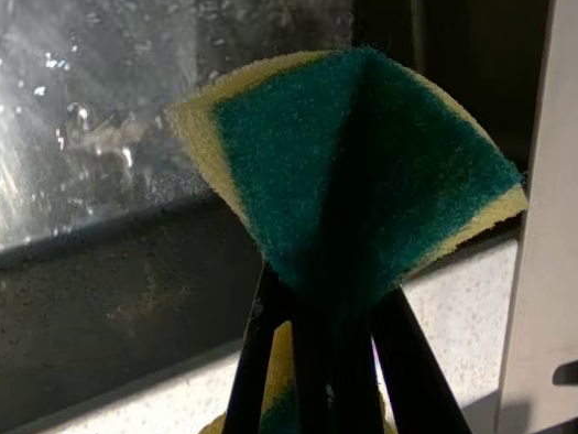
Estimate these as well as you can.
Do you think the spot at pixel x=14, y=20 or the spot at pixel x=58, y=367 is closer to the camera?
the spot at pixel x=58, y=367
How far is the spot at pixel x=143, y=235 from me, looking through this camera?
51.7 centimetres
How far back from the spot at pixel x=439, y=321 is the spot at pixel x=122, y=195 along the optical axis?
10.5 centimetres
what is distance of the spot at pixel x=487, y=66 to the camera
58.4 centimetres
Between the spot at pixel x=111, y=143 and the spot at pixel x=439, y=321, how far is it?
26.2 centimetres
